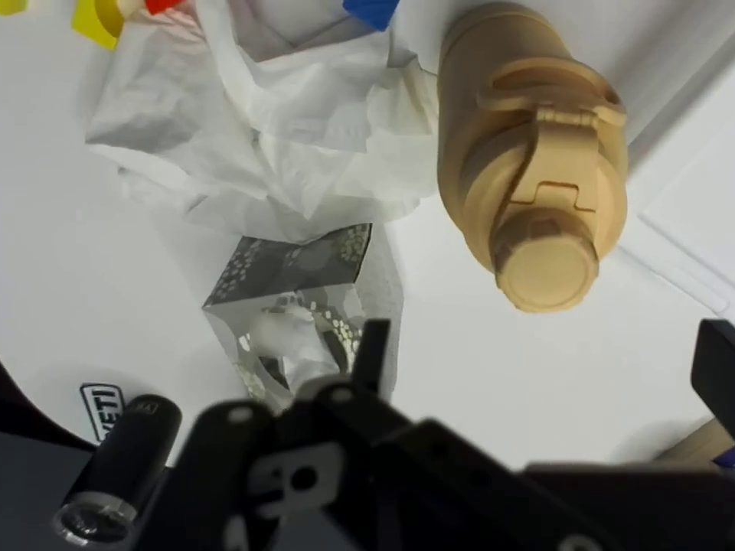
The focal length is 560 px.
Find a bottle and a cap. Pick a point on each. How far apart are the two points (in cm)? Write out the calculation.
Bottle: at (534, 153), depth ~ 20.9 cm
Cap: at (550, 274), depth ~ 21.3 cm
Offset across the image ~ 4.6 cm
Depth offset = 21.3 - 20.9 = 0.4 cm
Distance = sqrt(offset across the image**2 + depth offset**2) = sqrt(4.6**2 + 0.4**2) = 4.6 cm
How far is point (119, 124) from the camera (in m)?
0.396
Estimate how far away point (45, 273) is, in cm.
52.0
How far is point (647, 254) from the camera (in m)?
0.388
